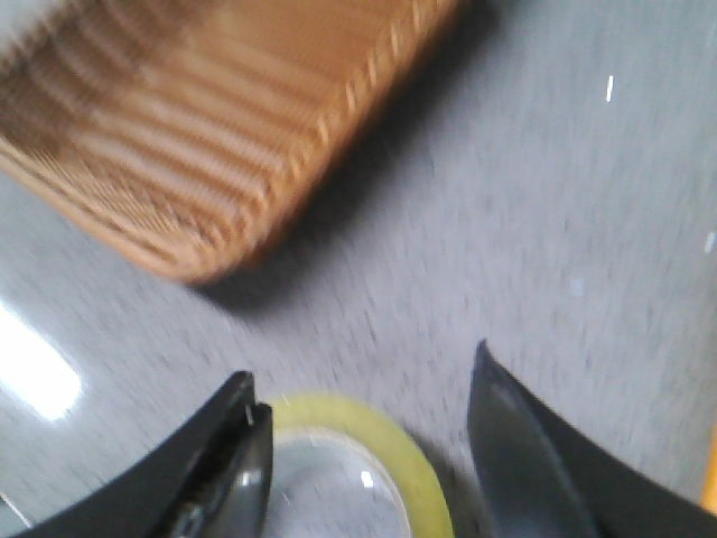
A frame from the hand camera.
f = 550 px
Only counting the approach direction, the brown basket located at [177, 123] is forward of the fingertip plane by 312 mm.
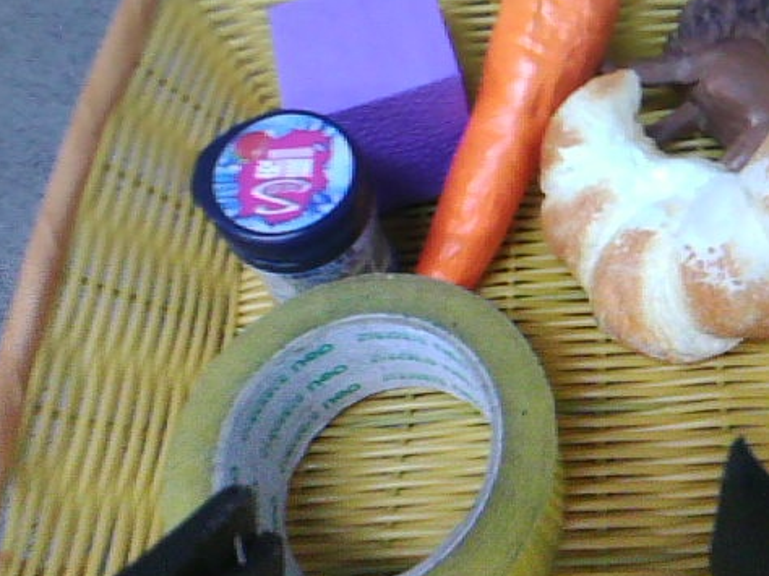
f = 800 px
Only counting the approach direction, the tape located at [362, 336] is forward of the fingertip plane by 135 mm.
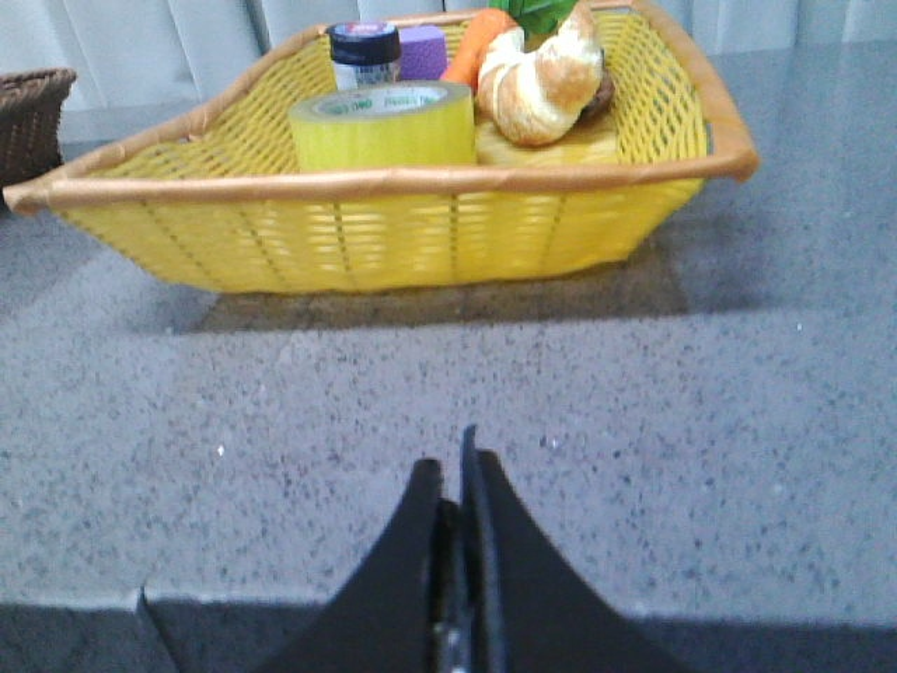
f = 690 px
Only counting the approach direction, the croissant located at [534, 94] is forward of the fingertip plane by 373 mm.
